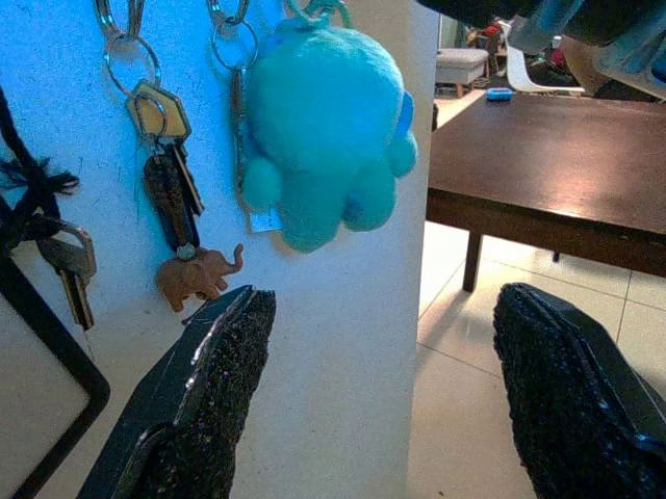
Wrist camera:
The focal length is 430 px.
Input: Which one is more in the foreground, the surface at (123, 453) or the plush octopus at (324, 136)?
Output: surface at (123, 453)
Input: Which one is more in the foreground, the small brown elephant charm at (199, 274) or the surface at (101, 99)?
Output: surface at (101, 99)
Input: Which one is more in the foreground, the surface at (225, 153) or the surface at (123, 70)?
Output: surface at (123, 70)
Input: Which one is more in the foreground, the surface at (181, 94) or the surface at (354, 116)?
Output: surface at (181, 94)
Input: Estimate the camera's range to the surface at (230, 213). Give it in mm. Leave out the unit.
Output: 176
